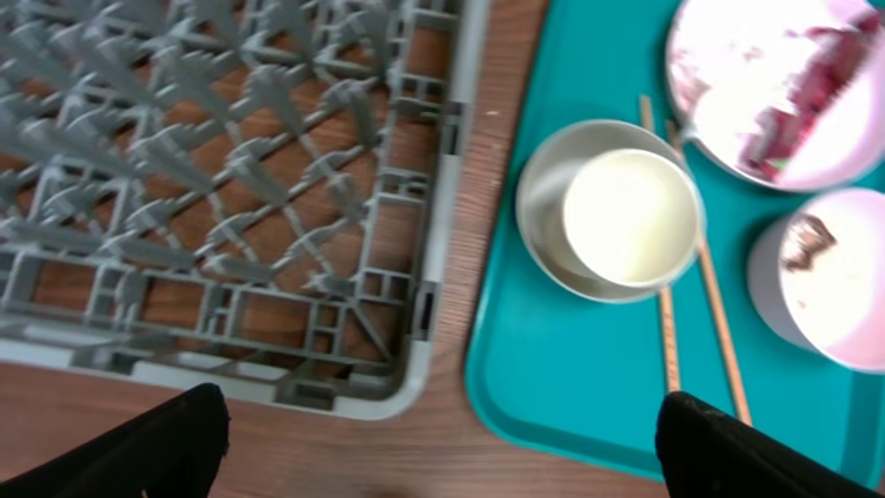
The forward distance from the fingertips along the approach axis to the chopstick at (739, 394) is 0.172 meters.
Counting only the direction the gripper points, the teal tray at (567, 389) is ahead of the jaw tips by 0.172 meters.
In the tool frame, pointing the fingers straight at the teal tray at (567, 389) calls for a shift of 0.089 meters right and 0.156 meters down.
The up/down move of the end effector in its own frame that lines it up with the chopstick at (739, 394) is 0.163 meters down.
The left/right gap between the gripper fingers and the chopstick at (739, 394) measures 0.214 meters right.
